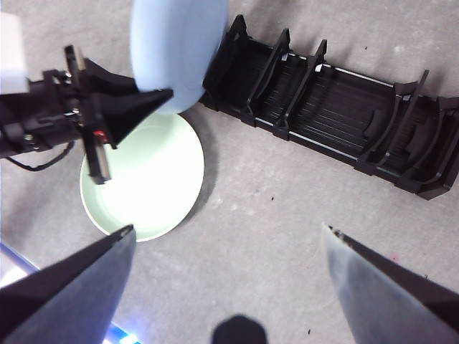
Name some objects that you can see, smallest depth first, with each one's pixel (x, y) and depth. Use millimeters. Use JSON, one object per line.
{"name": "black dish rack", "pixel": [401, 136], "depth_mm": 393}
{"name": "light green plate", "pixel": [157, 171], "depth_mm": 483}

